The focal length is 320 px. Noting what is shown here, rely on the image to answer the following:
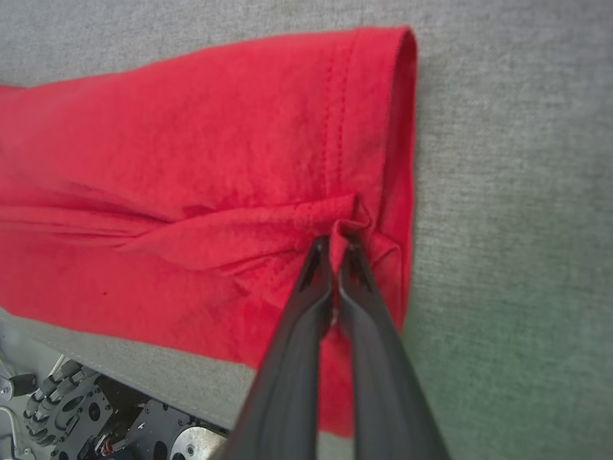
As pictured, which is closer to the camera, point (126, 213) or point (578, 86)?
point (578, 86)

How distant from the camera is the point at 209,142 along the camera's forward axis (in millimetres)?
110

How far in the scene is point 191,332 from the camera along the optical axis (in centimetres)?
14.2

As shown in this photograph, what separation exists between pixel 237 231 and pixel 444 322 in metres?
0.076

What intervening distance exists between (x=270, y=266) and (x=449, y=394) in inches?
2.89

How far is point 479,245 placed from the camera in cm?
9.1

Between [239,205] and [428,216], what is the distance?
0.211 ft

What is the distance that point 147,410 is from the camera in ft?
1.441

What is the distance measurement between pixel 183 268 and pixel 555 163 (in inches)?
5.47

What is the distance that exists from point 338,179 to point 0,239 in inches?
8.43

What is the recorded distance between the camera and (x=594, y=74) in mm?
78

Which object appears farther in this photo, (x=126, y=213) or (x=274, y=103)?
(x=126, y=213)

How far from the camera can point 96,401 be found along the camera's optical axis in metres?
0.448

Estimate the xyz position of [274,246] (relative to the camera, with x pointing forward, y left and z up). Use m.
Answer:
(0.110, 0.011, -0.006)

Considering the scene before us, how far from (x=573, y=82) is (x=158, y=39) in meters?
0.160

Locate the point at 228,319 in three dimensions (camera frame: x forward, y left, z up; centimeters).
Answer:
(13.2, 3.2, -3.7)

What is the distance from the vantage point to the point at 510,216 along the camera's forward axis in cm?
8.7

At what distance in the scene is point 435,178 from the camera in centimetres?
9.5

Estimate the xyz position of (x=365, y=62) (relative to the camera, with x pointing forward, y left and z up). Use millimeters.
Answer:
(83, -16, 46)

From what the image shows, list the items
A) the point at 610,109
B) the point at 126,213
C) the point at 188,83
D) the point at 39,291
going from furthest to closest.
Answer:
1. the point at 39,291
2. the point at 126,213
3. the point at 188,83
4. the point at 610,109

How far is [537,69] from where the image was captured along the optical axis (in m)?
0.083

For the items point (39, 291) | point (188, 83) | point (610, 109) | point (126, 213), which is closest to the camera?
point (610, 109)

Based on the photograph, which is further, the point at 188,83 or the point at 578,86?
the point at 188,83
